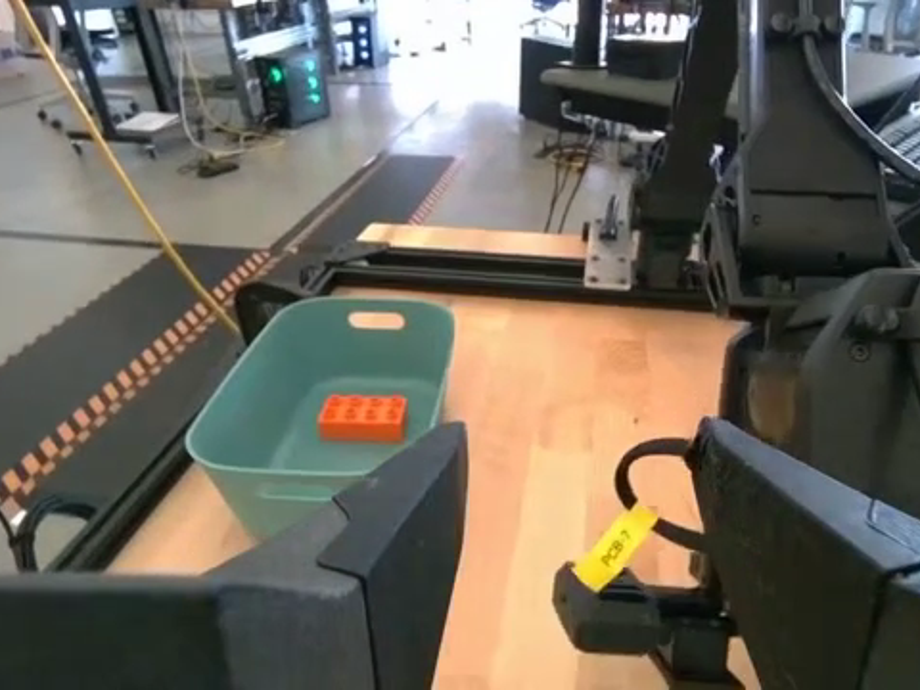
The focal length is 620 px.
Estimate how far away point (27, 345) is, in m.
2.15
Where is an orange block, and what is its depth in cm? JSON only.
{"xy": [359, 418], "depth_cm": 48.3}
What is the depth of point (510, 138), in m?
4.41
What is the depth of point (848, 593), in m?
0.06
